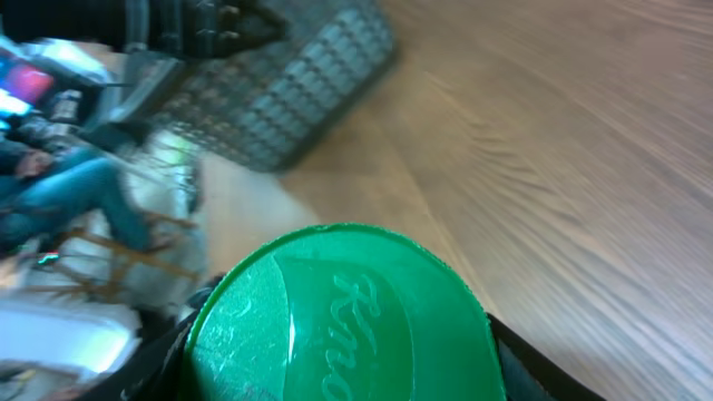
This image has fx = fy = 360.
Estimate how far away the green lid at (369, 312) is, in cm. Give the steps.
True span ~ 5.8 cm
Opposite edges: (201, 312), (484, 312)
Span in the image = 484 - 201 = 283 px
Distance from the camera = focal length * true span / span in the image = 360 * 5.8 / 283 = 7.4 cm
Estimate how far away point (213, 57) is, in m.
0.33
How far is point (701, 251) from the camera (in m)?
0.30
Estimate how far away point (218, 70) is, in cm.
48.6
